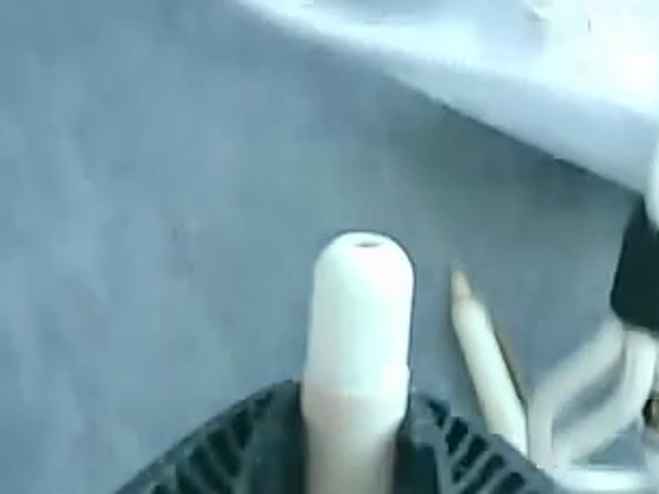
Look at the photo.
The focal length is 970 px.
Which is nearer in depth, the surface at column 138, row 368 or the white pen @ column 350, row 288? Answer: The white pen @ column 350, row 288 sits closer.
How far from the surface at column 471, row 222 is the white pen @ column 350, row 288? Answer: About 0.221 m apart.
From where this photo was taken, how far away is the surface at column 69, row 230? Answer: It's 0.343 m away.
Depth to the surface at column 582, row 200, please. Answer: Depth: 0.334 m.
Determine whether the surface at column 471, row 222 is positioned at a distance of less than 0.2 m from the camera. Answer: No
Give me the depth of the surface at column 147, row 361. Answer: Looks like 0.305 m.
